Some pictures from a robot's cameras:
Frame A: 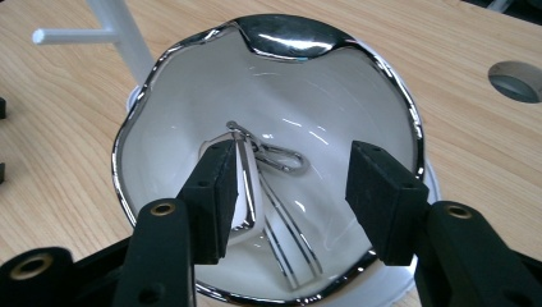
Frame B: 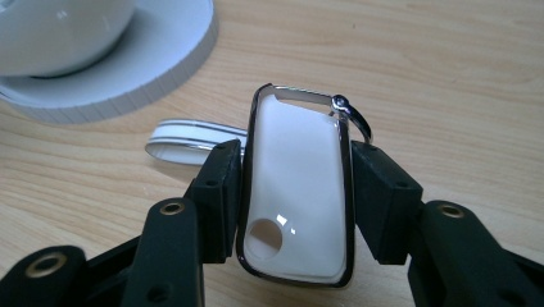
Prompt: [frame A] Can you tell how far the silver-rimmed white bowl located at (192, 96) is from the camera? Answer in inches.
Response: Roughly 6.0 inches from the viewpoint.

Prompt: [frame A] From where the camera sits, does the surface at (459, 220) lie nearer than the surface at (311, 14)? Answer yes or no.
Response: Yes

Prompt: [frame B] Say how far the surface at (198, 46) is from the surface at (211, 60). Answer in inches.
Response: The distance is about 0.6 inches.

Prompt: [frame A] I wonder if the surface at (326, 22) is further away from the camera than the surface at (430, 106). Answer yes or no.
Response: Yes

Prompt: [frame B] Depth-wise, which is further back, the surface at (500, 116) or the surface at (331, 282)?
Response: It would be the surface at (500, 116).

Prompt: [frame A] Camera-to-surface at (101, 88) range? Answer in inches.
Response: It's 10.5 inches away.

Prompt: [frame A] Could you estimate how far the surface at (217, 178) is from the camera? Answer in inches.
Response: 3.1 inches.

